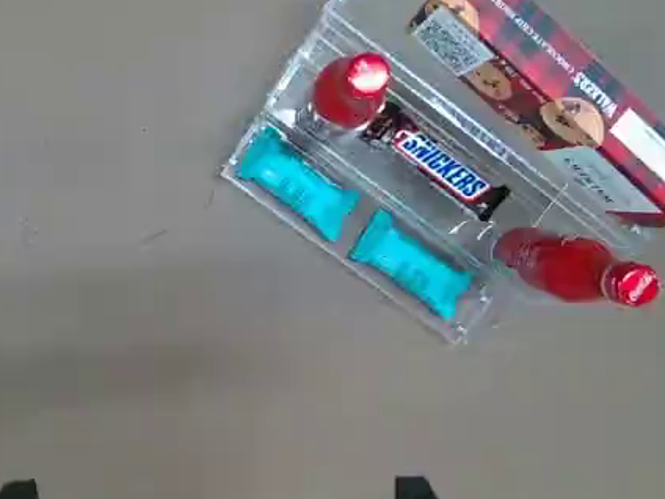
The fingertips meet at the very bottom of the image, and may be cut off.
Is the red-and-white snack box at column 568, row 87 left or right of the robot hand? Right.
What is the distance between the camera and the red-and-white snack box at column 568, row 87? Approx. 39.4 centimetres.
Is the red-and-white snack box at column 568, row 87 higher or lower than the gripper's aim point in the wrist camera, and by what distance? Up by 14.4 centimetres.
